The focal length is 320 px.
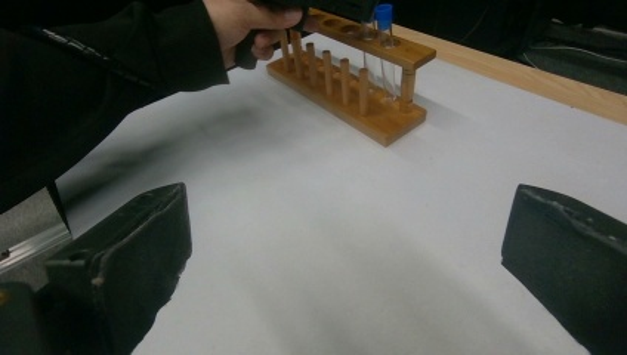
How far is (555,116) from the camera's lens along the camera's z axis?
356 mm

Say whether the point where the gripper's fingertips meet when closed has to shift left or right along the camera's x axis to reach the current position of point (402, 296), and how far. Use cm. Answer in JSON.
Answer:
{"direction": "right", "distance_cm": 5.8}

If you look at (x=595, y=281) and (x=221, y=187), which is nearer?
(x=595, y=281)

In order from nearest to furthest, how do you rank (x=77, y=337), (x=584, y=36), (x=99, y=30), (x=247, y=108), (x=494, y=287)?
(x=77, y=337), (x=494, y=287), (x=99, y=30), (x=247, y=108), (x=584, y=36)

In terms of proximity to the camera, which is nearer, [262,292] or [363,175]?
[262,292]

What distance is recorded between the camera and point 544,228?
0.243 feet

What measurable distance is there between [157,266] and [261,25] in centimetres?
29.0

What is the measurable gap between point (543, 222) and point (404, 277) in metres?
0.19

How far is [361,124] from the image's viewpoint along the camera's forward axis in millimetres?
364

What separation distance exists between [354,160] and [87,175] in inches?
12.08

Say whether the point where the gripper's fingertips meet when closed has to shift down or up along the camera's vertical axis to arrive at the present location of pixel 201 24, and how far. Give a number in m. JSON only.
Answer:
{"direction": "up", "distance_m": 0.149}

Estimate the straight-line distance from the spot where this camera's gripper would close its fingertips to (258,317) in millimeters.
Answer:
165

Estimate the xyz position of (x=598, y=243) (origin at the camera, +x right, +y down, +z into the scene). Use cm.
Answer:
(5.6, 1.3, 6.3)

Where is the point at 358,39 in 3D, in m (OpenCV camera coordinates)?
(0.050, -0.150, 0.347)

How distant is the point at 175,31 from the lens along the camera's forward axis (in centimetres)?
28.9

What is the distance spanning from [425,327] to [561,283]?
17.1 cm

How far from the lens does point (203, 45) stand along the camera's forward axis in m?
0.30

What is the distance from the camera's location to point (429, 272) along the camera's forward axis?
0.812 ft

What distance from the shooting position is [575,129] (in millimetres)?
338

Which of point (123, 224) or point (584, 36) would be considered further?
point (584, 36)

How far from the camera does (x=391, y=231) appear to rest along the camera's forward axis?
0.28 metres

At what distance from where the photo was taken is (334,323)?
23.0 centimetres

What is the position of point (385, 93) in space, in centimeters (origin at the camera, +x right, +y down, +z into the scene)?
(8.8, -10.1, 38.5)

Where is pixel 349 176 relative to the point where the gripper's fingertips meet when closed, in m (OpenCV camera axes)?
(0.029, -0.010, 0.214)

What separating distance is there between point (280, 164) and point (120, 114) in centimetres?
15.9

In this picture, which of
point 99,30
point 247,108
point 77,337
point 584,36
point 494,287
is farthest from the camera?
point 584,36

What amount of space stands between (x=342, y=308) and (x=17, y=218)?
150.2cm
